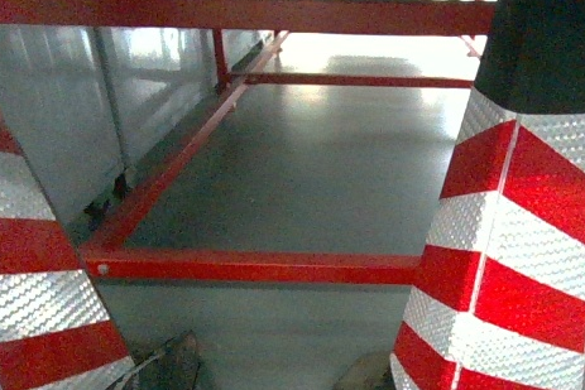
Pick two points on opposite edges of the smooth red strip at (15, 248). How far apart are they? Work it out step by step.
Physical size ≈ 5.2 cm
Opposite edges: (15, 218), (15, 273)
Size in pixels = 273 − 218 = 55 px
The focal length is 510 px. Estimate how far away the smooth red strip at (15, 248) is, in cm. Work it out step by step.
Distance from the camera = focal length × physical size ÷ size in pixels = 510 × 5.2 ÷ 55 = 48.2 cm
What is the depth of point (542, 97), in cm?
43.9
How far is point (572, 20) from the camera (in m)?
0.420
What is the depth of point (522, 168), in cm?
46.2
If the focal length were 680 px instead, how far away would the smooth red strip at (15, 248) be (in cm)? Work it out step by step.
Distance from the camera = focal length × physical size ÷ size in pixels = 680 × 5.2 ÷ 55 = 64.3 cm
